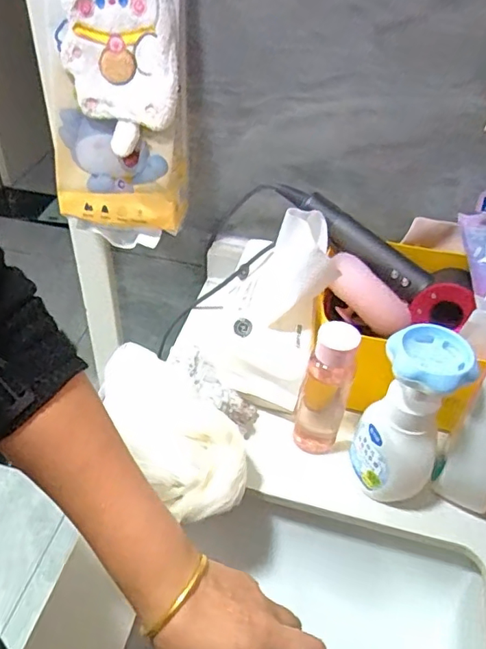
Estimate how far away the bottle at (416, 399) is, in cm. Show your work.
Opposite edges: (443, 326), (381, 502)
True size ≈ 17.3 cm
Apparent size = √((443 − 381)² + (502 − 326)²) = 187 px
Focal length ≈ 530 px
Distance from the camera = focal length × true size / apparent size = 530 × 17.3 / 187 = 49.0 cm
